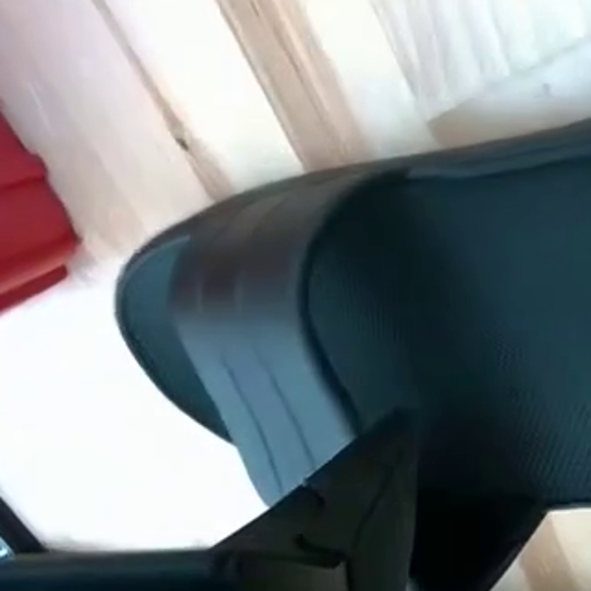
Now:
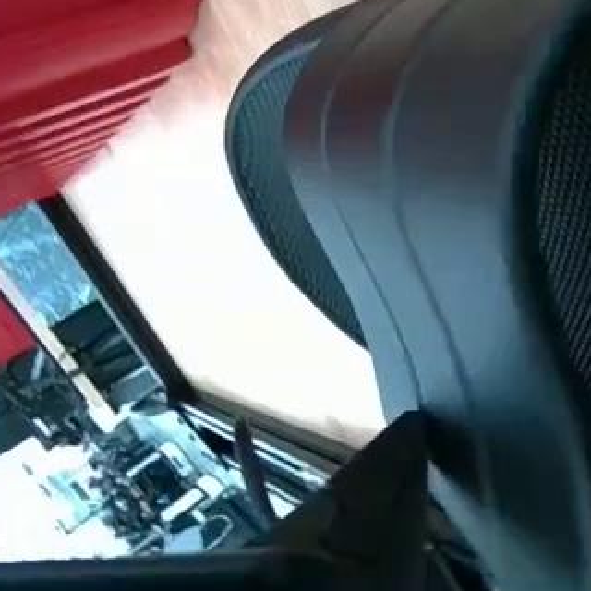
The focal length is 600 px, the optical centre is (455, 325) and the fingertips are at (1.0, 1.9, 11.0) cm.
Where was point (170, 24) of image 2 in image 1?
[51, 261]
